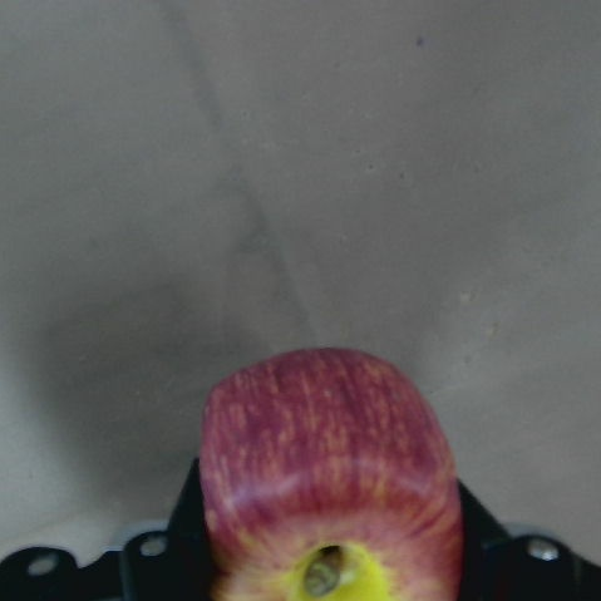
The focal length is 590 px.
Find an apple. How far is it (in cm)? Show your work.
Location: (330, 482)
Edges: (201, 475), (454, 475)
Apparent size = 454 − 201 = 253 px
True size ≈ 5.2 cm
Depth = focal length × true size / apparent size = 590 × 5.2 / 253 = 12.1 cm
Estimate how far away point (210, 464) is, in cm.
12.0
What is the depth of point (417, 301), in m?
0.185
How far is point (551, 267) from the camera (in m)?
0.181
